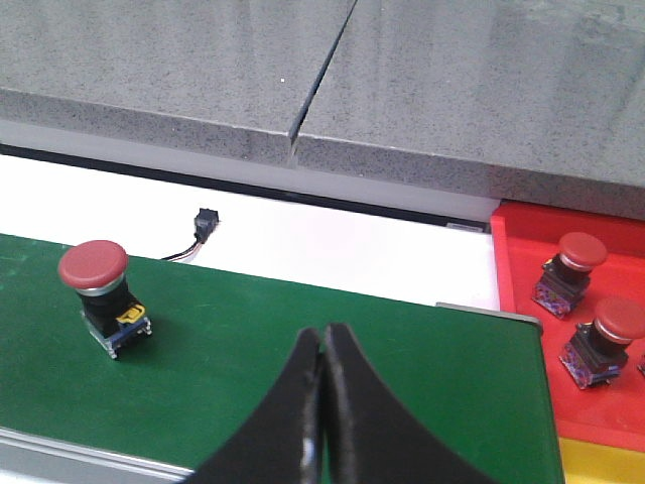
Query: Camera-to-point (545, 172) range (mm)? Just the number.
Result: 465
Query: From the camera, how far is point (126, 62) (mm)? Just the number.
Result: 581
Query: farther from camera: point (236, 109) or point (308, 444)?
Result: point (236, 109)
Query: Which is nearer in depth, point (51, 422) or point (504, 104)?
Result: point (51, 422)
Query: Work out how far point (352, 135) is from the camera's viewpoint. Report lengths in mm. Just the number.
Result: 494
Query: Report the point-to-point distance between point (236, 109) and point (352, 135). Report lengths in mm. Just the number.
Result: 125
